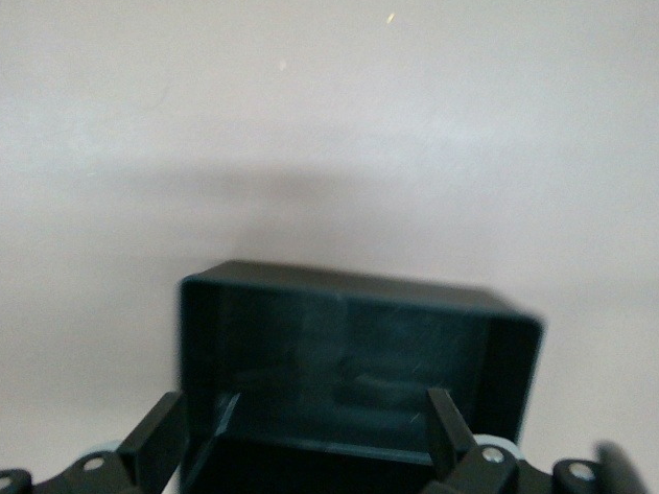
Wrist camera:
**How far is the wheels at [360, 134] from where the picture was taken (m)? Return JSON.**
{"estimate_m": null}

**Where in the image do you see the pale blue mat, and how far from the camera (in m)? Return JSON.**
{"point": null, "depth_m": null}

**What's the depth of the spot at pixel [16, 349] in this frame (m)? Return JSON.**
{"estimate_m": 0.492}

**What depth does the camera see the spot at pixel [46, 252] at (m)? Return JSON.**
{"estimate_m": 0.465}

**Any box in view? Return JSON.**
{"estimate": true}

